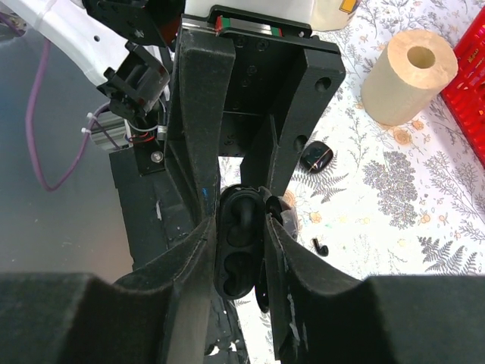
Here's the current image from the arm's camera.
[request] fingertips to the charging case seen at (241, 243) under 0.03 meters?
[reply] Yep.
